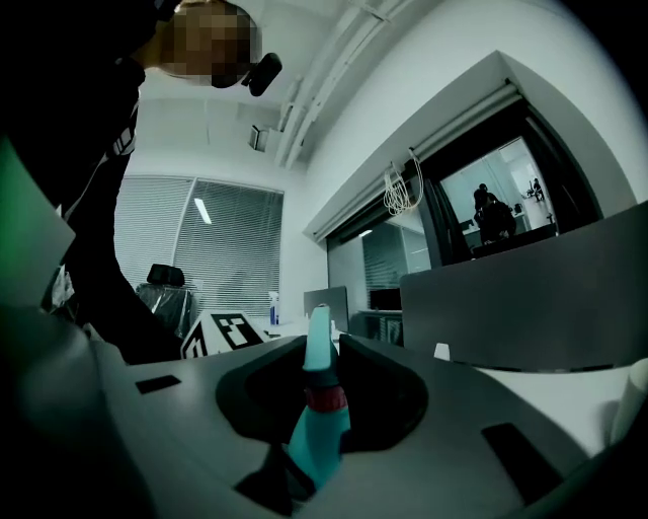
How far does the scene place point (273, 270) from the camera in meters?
1.669

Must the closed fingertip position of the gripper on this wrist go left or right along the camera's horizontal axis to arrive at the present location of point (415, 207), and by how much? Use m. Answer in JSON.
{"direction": "right", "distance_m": 0.520}

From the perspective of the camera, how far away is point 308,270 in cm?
183.9

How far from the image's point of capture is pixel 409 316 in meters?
0.408

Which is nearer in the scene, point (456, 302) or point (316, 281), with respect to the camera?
point (456, 302)

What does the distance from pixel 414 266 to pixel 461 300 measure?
1.010 meters

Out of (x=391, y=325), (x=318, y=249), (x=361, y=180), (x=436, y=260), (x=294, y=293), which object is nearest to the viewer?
(x=436, y=260)

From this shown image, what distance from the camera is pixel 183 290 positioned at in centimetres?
110.8

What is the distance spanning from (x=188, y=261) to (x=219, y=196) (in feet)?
2.701

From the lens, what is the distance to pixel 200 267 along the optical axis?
1.324 meters

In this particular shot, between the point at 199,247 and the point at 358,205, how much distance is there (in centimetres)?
162.5

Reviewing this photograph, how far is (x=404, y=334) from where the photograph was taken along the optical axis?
16.44 inches

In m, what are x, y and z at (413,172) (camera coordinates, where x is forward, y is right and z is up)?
(0.785, 0.540, 0.543)

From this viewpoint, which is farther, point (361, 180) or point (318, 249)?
point (318, 249)

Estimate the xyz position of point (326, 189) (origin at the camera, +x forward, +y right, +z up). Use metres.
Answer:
(1.338, 0.014, 0.671)

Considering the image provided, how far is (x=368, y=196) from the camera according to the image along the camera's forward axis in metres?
1.089

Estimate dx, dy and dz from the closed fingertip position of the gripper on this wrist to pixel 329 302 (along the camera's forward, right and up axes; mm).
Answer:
(817, 35, -198)

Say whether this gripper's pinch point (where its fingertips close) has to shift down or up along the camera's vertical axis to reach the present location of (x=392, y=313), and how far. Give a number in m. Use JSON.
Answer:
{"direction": "down", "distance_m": 0.486}

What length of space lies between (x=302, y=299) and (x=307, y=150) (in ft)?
7.195

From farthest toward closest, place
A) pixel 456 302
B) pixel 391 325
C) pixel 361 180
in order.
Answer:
pixel 391 325
pixel 361 180
pixel 456 302

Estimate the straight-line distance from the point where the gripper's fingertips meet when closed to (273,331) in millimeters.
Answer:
856

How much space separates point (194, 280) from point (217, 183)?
3.832 ft

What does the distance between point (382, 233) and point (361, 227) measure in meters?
0.233

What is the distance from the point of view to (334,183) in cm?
120.3

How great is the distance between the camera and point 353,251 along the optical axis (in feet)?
6.326

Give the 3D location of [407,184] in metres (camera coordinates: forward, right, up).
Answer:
(0.861, 0.531, 0.494)

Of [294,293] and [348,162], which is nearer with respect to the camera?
[348,162]
